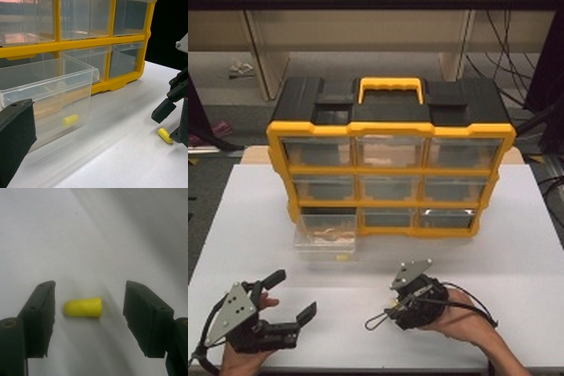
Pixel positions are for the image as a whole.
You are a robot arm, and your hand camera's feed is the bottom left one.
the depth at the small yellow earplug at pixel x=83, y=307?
Approximately 10.9 centimeters.

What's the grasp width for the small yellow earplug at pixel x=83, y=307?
Approximately 1.2 centimeters.

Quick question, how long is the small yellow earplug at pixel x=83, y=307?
Approximately 2.5 centimeters.

